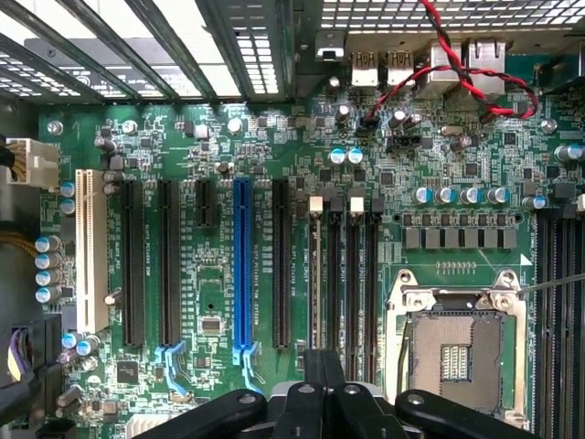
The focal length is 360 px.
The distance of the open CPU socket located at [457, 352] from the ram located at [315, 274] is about 4 inches.
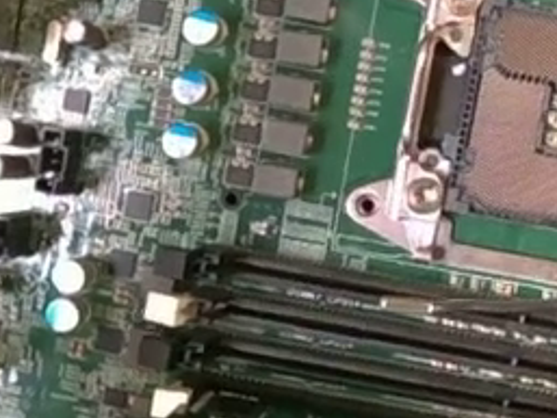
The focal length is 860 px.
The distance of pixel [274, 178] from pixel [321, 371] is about 2 inches.
